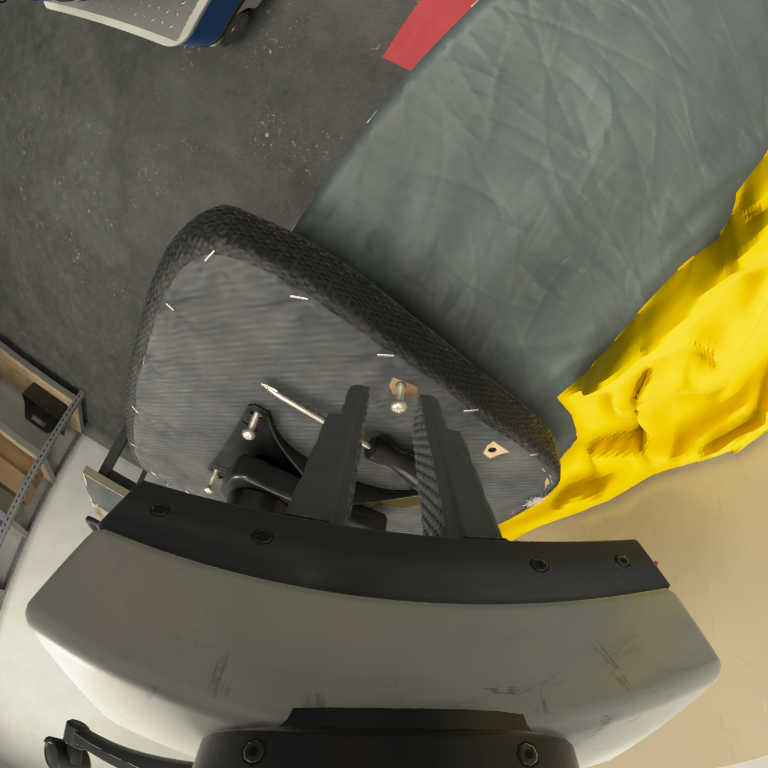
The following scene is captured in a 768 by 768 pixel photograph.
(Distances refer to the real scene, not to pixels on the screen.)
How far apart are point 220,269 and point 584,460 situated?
42.9cm

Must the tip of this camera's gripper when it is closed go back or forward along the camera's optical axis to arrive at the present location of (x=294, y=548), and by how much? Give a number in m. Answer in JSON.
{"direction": "back", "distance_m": 0.142}

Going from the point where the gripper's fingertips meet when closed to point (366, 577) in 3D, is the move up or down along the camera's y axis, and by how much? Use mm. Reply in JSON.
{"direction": "down", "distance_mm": 21}

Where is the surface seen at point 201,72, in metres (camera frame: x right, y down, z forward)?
(-0.485, -0.827, 0.651)

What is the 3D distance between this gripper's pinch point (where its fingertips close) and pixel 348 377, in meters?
0.07

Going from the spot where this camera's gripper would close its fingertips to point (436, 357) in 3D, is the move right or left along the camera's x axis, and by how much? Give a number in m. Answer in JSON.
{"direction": "right", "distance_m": 0.035}

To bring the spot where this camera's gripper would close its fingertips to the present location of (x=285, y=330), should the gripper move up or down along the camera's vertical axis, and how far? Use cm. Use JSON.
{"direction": "up", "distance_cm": 5.1}

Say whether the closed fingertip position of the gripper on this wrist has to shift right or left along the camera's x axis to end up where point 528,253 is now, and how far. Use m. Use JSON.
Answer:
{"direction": "right", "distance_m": 0.101}

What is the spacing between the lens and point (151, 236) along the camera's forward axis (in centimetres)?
102.8

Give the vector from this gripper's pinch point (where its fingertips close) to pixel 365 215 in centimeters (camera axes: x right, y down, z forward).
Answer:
(-1.7, -13.2, 3.2)

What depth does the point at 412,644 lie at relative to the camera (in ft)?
0.16

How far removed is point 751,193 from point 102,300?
185.3cm

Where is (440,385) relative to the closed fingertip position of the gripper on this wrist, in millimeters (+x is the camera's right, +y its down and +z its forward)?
(37, -13, 63)

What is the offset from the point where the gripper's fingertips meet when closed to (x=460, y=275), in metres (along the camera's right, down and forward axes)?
(0.053, -0.096, 0.058)

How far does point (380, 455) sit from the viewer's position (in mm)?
305

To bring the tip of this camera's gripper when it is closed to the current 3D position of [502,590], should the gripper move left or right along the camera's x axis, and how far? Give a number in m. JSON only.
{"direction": "right", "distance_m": 0.019}

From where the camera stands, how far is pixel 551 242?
23.4 centimetres

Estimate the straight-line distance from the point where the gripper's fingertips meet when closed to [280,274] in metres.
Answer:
0.11

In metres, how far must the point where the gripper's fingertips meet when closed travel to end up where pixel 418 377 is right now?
0.06

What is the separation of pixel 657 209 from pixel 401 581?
0.945 ft
